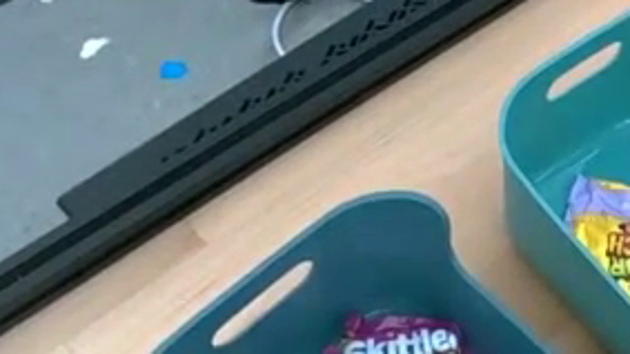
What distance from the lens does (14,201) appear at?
4.617 ft

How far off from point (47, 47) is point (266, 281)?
4.700ft

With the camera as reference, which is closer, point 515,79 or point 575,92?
point 575,92

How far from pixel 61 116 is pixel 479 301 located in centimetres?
133.0

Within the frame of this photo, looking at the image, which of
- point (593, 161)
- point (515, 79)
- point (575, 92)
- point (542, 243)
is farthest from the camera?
point (515, 79)

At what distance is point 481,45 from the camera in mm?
412

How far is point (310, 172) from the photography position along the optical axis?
378 millimetres

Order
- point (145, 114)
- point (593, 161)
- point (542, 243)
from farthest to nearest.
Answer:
point (145, 114)
point (593, 161)
point (542, 243)

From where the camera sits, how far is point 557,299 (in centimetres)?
32.8

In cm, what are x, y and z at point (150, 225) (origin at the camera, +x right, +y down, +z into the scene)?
(-7.6, 2.4, 36.5)

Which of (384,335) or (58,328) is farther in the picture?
(58,328)

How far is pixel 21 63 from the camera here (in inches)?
61.96

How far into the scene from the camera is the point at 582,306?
11.75 inches

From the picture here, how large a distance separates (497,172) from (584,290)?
0.335ft

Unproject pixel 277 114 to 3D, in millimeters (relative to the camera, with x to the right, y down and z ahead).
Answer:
(-17, -30, 380)

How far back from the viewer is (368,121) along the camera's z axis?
39.2 cm

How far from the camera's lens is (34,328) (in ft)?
1.143

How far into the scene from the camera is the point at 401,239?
0.290m

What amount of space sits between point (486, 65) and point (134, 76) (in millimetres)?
1215

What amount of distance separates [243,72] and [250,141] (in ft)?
3.796

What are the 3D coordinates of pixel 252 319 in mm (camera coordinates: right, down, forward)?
(-23, 56, 287)

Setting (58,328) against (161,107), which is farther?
(161,107)

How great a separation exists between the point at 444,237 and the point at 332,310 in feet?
0.207
